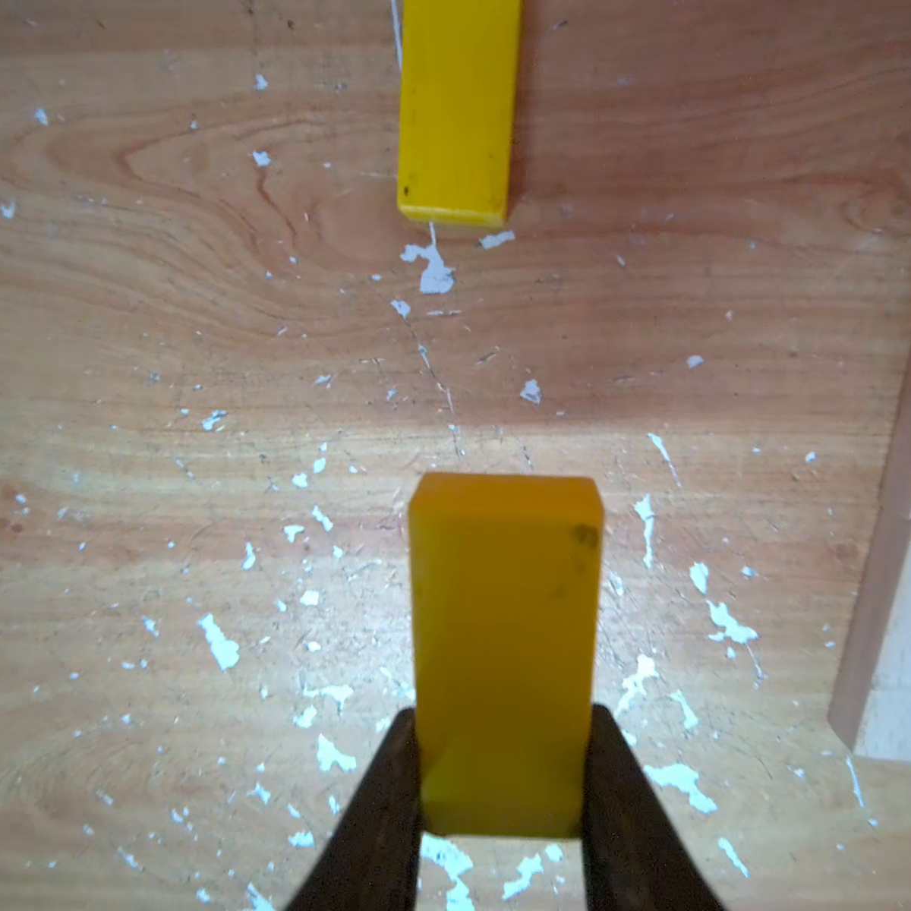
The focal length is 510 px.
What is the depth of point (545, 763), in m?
0.081
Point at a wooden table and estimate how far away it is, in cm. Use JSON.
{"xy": [29, 394], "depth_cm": 16.3}
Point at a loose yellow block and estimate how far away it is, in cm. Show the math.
Position in the image: (458, 109)
Opposite edges: (399, 114), (515, 114)
Span in pixels = 515 - 399 = 116 px
Actual span ≈ 3.0 cm
Depth = focal length × actual span / span in pixels = 510 × 3.0 / 116 = 13.2 cm
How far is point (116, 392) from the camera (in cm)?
16.3
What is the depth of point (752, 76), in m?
0.140
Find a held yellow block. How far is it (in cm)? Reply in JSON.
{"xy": [505, 631], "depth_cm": 7.6}
